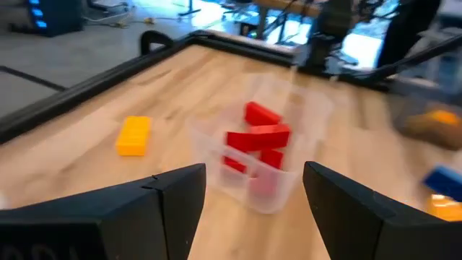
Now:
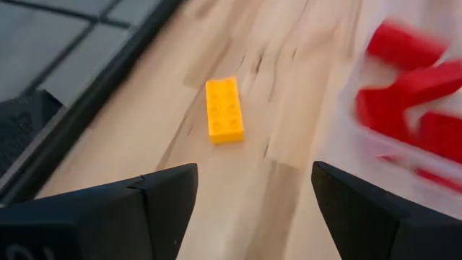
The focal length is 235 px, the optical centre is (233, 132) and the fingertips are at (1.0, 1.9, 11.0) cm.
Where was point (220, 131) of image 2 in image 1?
[125, 143]
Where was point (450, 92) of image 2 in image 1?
[282, 145]
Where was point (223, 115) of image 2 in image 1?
[131, 135]
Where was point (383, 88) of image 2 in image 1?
[240, 133]
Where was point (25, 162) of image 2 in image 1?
out of view
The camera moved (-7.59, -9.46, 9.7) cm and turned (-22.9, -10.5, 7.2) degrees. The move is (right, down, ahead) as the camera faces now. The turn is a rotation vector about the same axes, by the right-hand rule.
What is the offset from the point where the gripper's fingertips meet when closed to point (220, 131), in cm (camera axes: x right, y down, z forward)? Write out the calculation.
Same point in image 1: (125, 143)
Lens distortion: small
Without the rotation = (125, 143) rotated by (22.9, 10.5, -7.2) degrees = (166, 59)
Shift in y = 59 − 131 = -72 px
Pixels from centre = 59 − 132 = -73 px
Depth = (focal length × move down − pixels from centre × move ahead) ÷ shift = (235 × (-9.46) − (-73) × 9.7) ÷ (-72) = (-2223.1 − (-708.1)) ÷ (-72) = -1515 ÷ (-72) = 21.0 cm
Right of the camera = (x − centre x) × depth ÷ focal length = (220 − 233) × 21.0 ÷ 235 = -1.2 cm
Down from the camera = (y − centre y) × depth ÷ focal length = (131 − 132) × 21.0 ÷ 235 = -0.1 cm
From the fingertips = (right, down, depth) − fingertips = (-1.2, -0.1, 21.0) − (1.0, 1.9, 11.0) = (-2.2, -2.0, 10.0) cm
If I closed now, would that point be between the fingertips? no
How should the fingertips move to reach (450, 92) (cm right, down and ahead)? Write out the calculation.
Same point in image 1: (282, 145)
Lens distortion: small
Without the rotation = (282, 145) rotated by (22.9, 10.5, -7.2) degrees = (330, 35)
Shift in x = 330 − 450 = -120 px
Pixels from centre = 330 − 233 = 97 px
Depth = (focal length × move right − pixels from centre × move ahead) ÷ shift = (235 × (-7.59) − 97 × 9.7) ÷ (-120) = (-1783.65 − 940.9) ÷ (-120) = -2724.55 ÷ (-120) = 22.7 cm
Right of the camera ≈ 21.3 cm
Down from the camera ≈ -3.9 cm
From the fingertips = (right, down, depth) − fingertips = (21.3, -3.9, 22.7) − (1.0, 1.9, 11.0) = (20.3, -5.8, 11.7) cm
If I closed now, would that point be between the fingertips? no
